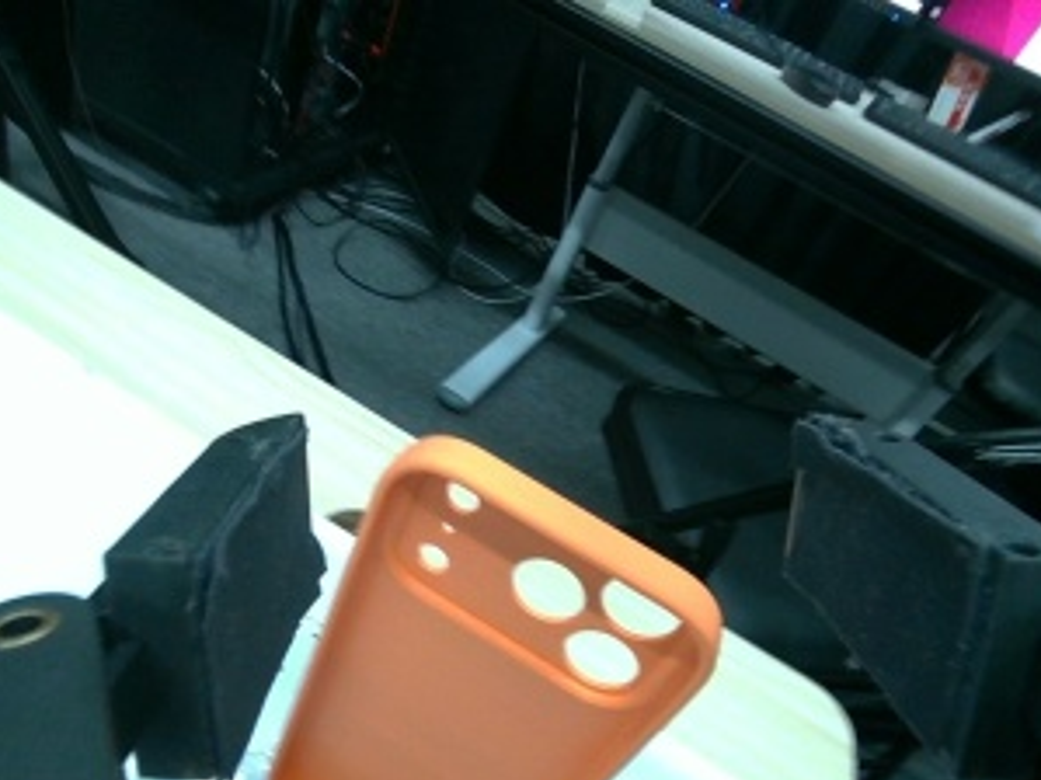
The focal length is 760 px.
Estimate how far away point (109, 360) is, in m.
0.378
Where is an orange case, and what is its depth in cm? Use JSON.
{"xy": [457, 736], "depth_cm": 19.1}
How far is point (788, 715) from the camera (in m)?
0.368
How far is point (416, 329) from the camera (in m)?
1.639
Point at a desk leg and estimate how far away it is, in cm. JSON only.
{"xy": [482, 370], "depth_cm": 155.1}
